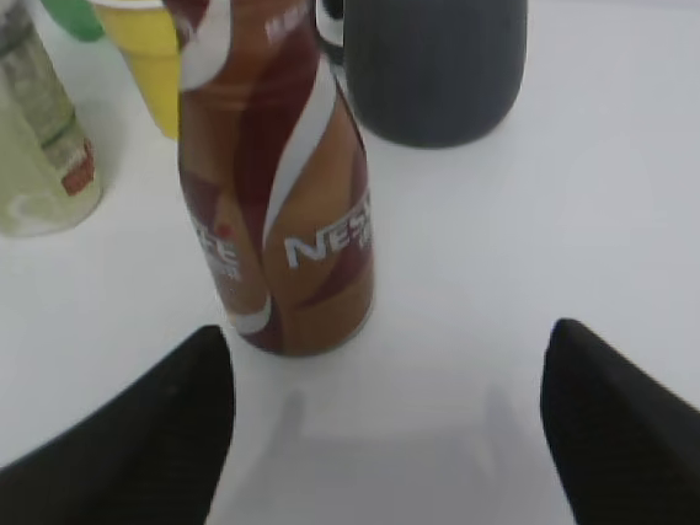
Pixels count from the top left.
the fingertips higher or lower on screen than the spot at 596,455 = higher
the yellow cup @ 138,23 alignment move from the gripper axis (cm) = left 10, up 5
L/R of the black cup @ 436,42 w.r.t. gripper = right
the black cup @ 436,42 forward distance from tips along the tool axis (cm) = 16
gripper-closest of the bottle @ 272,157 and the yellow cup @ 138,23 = bottle
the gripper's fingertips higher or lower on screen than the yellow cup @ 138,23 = lower
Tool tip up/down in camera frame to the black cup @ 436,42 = up
